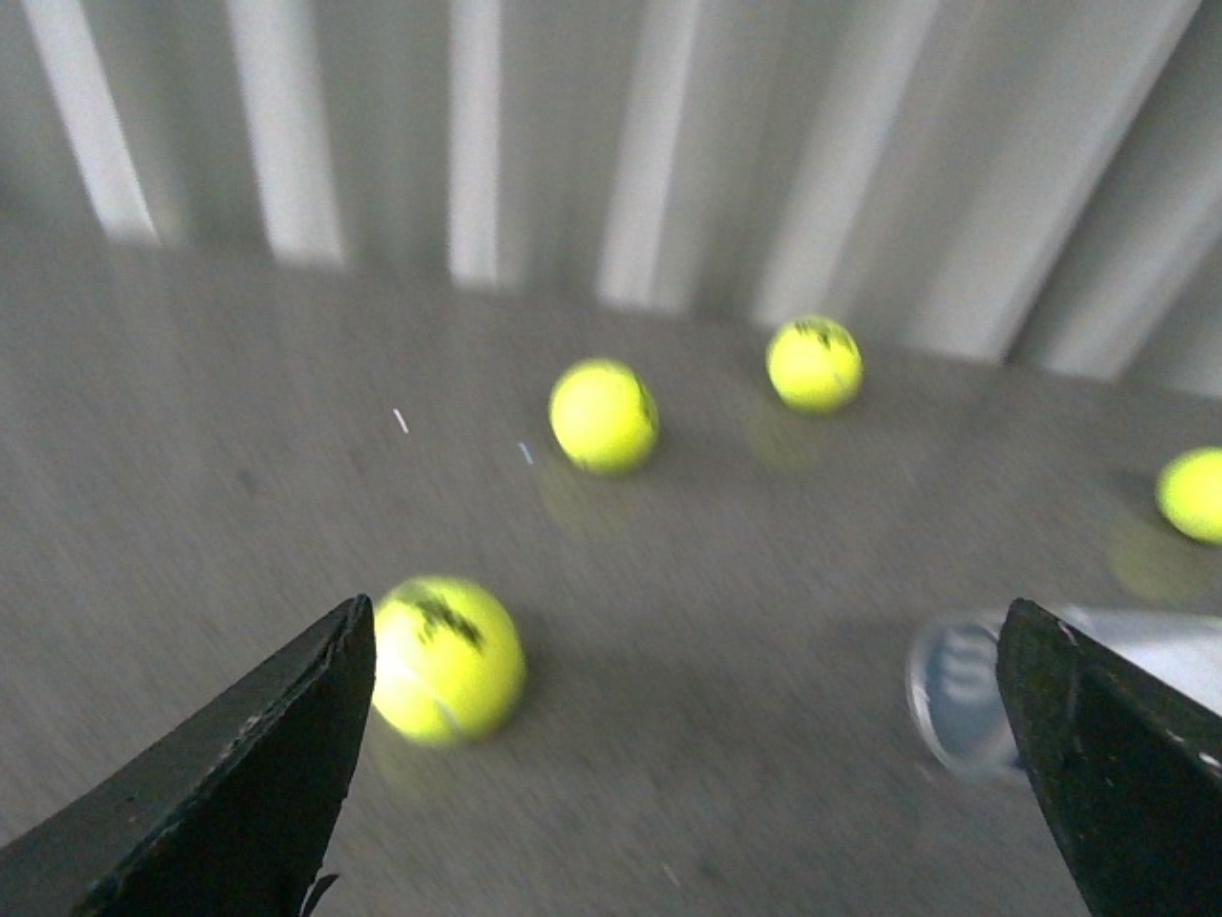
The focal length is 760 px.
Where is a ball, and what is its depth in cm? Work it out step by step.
Position in the image: (451, 663)
Endpoints: (448, 577), (448, 744)
Span in the image = 744 - 577 = 167 px
Physical span ≈ 6.9 cm
Distance = focal length * physical span / span in the image = 760 * 6.9 / 167 = 31.4 cm
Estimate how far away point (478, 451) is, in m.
0.491
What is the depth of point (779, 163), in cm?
61.4
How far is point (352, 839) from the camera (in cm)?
30.3
